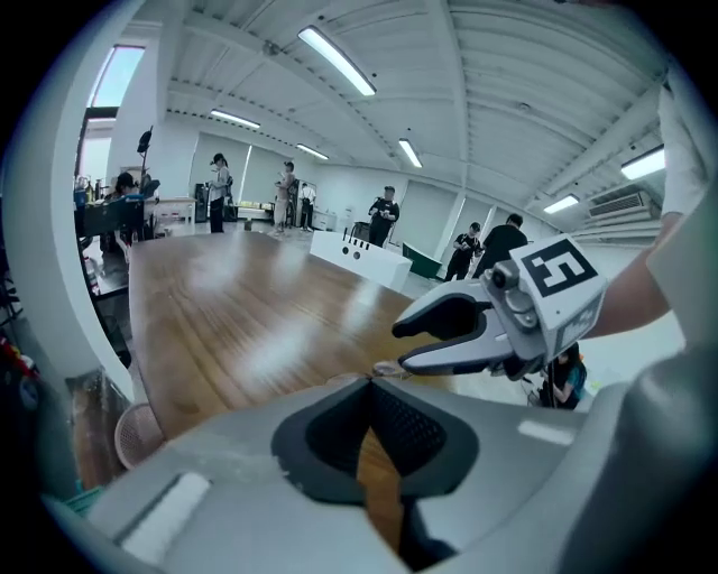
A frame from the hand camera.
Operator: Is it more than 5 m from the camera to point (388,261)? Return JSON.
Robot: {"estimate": false}
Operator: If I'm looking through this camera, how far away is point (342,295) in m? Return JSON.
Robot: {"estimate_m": 0.43}
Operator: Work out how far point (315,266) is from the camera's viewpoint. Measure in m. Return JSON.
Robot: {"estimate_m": 0.57}
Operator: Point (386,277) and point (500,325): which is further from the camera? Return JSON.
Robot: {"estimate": "point (386,277)"}
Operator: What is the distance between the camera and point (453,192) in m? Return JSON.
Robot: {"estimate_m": 3.82}
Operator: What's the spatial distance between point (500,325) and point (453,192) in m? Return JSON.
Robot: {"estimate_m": 5.11}
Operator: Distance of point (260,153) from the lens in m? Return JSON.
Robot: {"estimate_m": 3.84}
